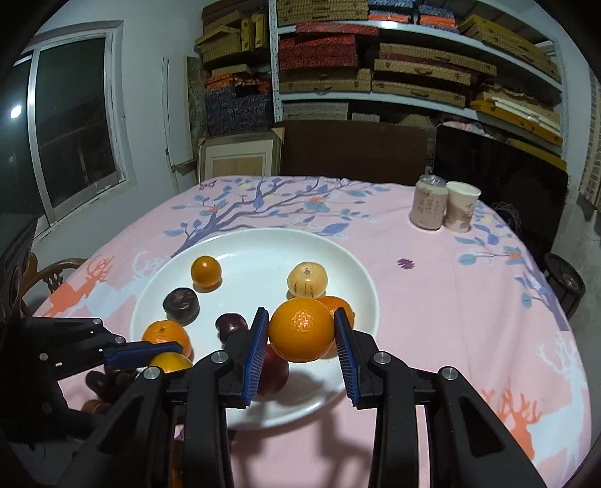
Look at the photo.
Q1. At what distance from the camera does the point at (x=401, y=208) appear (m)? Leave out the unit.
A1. 0.453

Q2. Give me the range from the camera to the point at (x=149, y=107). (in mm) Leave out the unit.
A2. 978

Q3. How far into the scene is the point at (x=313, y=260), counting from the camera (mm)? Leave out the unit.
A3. 291

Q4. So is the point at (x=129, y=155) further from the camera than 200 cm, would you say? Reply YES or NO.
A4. NO

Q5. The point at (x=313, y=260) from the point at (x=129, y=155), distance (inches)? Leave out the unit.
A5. 55.2

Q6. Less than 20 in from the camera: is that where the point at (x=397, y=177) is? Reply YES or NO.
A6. NO

